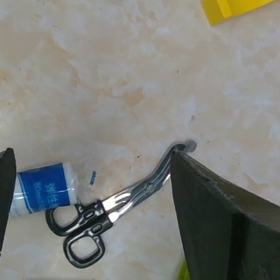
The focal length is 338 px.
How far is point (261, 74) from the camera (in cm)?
31.5
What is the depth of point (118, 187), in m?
0.292
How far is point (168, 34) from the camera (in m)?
0.303
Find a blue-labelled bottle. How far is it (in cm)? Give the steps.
Position in the image: (43, 186)
Edges: (37, 168), (46, 209)
Size in pixels = √((46 - 37)² + (209 - 168)²) = 42 px
Real size ≈ 3.2 cm
Depth = focal length × real size / size in pixels = 338 × 3.2 / 42 = 25.8 cm
